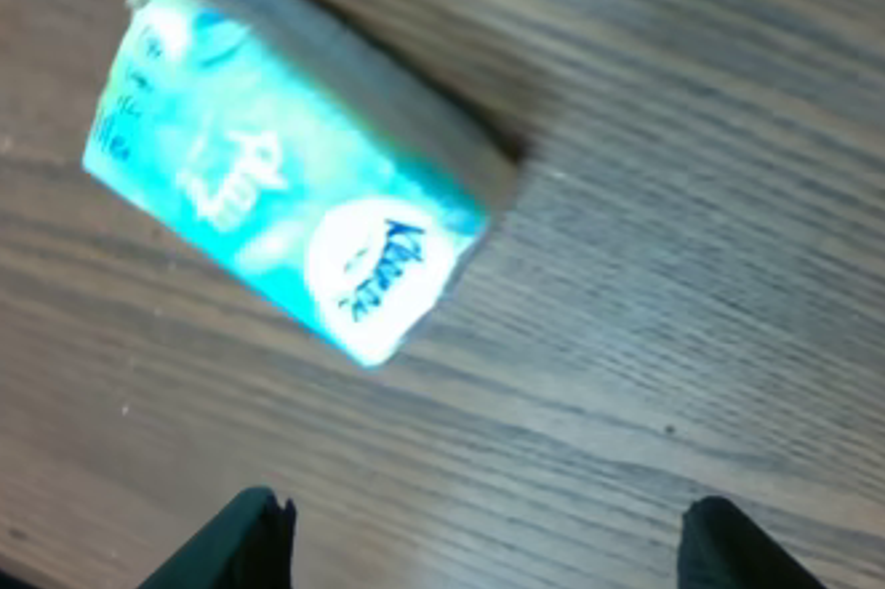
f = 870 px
1. How much jaw opening does the green packet require?
About 7.1 centimetres.
